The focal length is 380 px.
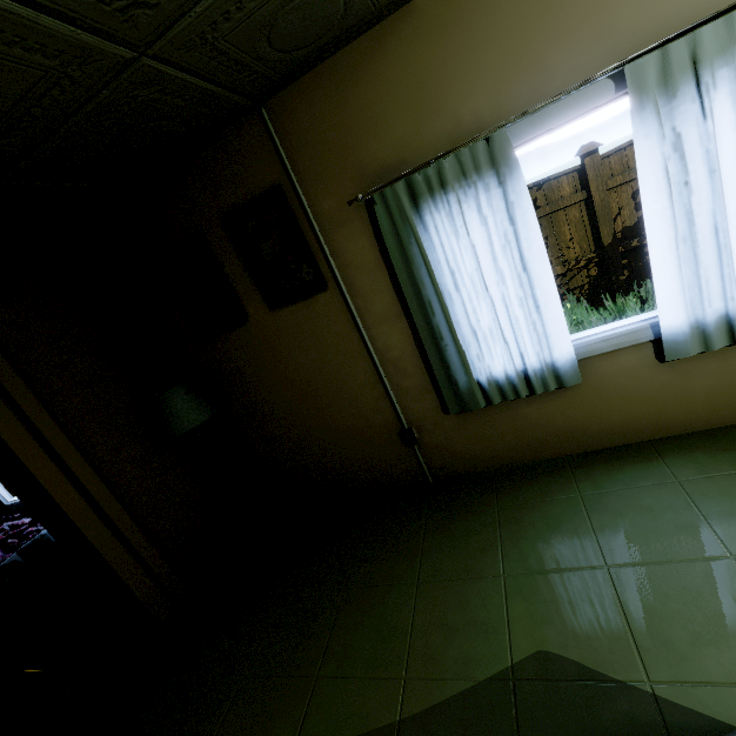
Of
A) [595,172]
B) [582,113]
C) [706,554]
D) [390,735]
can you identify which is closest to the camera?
[390,735]

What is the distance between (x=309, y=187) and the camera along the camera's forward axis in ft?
7.59

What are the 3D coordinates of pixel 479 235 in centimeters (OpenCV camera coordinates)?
(64, -76, 216)

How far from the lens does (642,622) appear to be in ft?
5.25

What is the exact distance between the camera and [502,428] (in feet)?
8.80

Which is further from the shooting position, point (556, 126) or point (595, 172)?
point (595, 172)

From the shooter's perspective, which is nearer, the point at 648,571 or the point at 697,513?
the point at 648,571

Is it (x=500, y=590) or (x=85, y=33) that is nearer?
(x=85, y=33)

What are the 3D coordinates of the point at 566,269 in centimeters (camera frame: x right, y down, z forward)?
(340, -170, 647)

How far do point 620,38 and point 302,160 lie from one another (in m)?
1.66

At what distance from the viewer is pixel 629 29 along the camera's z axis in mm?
1704

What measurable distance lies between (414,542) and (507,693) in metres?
1.00

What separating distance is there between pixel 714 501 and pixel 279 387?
9.04ft

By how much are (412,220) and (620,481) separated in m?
2.00

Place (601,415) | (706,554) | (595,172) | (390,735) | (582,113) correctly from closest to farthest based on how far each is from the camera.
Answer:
(390,735), (706,554), (582,113), (601,415), (595,172)

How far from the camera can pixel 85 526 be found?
95.0 inches

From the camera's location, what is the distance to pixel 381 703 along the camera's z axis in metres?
1.74

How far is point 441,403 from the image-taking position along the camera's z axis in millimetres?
2716

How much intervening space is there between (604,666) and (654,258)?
1.93 m

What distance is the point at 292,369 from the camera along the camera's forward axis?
2.90 metres

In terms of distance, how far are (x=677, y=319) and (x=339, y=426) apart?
2.28 meters

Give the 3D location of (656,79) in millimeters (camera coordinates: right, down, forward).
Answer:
(1318, -1321, 1719)

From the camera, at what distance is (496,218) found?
6.85ft
